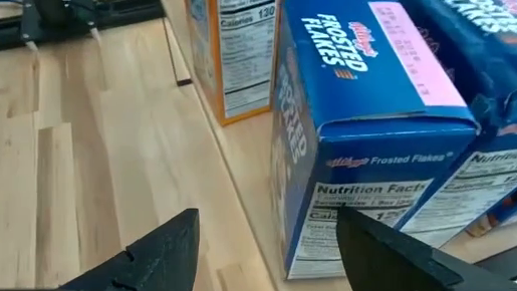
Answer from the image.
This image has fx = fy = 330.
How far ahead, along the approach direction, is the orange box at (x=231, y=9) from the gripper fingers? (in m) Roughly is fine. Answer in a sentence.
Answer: Measured along the approach axis, the fingertips are short of the orange box at (x=231, y=9) by 0.10 m.
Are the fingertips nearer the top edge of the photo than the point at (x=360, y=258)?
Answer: Yes.
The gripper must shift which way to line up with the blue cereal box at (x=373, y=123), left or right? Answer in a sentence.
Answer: Horizontally, the blue cereal box at (x=373, y=123) is offset from the gripper to the right.
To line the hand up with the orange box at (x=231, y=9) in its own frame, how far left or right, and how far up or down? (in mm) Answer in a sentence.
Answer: To center the orange box at (x=231, y=9) on the tool axis, the gripper moves 16 mm left and 72 mm up.
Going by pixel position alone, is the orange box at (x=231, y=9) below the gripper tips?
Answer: No.
